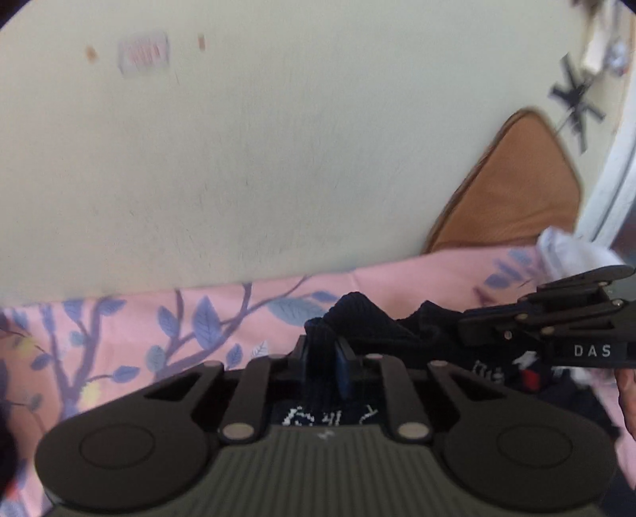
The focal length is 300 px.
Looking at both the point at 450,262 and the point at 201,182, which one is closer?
the point at 201,182

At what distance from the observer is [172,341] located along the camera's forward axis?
20.3 centimetres

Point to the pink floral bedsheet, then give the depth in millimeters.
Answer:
(159, 326), 209 millimeters

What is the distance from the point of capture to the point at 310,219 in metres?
0.242

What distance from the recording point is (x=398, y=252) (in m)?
0.300

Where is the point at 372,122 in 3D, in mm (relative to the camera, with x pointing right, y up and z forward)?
(33, 110, 201)

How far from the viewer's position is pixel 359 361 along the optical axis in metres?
0.104

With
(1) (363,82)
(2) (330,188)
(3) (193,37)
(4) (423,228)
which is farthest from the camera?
(4) (423,228)

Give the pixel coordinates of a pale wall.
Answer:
(278, 139)

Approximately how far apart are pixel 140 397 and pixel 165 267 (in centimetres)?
18.4

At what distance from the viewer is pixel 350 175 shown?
0.742 ft

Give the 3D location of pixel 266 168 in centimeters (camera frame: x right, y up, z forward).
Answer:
(-4.4, 7.3, 20.1)

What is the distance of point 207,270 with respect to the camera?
239mm

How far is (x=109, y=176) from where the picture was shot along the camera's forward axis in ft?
0.520

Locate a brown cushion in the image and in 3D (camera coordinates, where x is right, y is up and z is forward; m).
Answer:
[517,191], at (0.219, 0.090, 0.284)

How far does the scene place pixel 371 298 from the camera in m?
0.255

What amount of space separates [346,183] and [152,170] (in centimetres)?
14.9

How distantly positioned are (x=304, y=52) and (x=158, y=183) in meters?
0.133

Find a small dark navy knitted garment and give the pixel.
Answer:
[366, 318]

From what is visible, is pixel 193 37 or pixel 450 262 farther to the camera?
pixel 450 262

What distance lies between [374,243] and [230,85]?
0.622 feet
